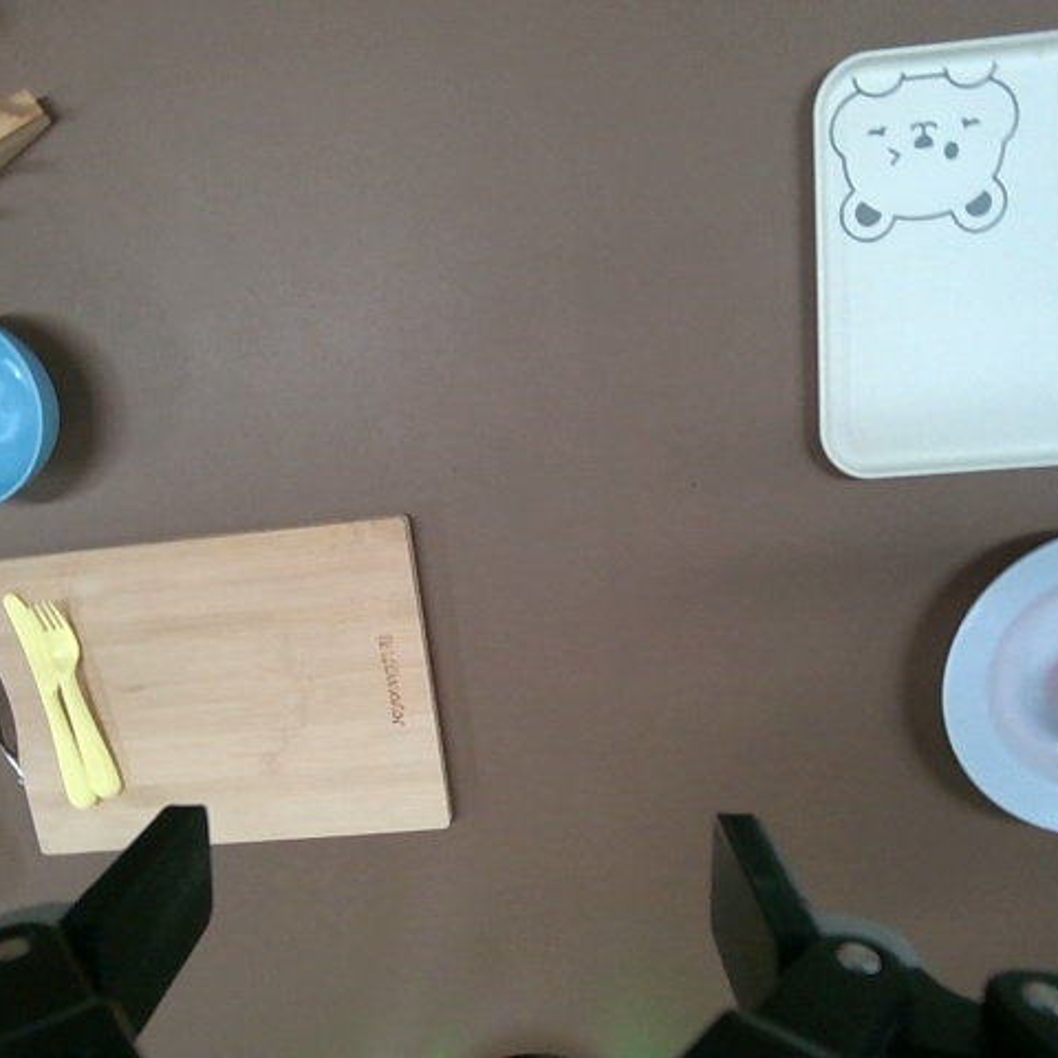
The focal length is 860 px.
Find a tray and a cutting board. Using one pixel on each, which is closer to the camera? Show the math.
Tray: pixel (1017, 208), depth: about 54.2 cm
Cutting board: pixel (256, 671), depth: about 62.6 cm
Compare the depths: 54.2 < 62.6
Closer: tray
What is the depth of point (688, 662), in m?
0.62
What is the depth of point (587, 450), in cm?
59.2
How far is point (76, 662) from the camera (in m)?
0.63
